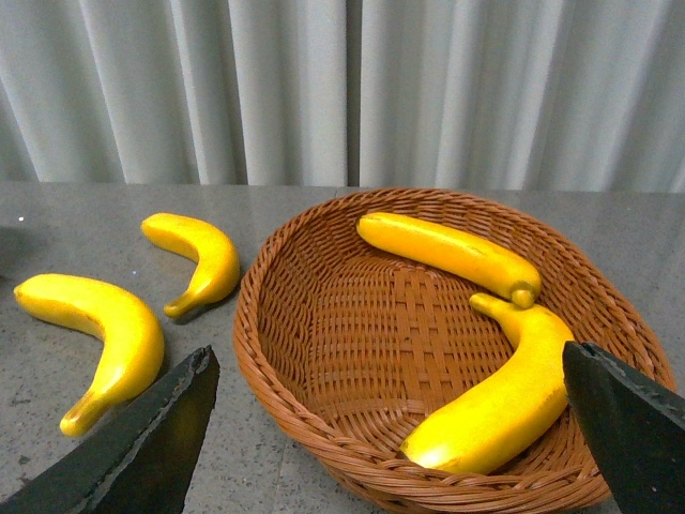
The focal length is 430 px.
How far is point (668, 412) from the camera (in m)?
0.071
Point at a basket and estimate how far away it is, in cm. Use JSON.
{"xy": [358, 337], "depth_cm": 32.5}
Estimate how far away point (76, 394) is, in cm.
29.3
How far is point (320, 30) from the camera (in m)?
0.553
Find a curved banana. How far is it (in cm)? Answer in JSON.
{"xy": [453, 251], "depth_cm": 37.5}
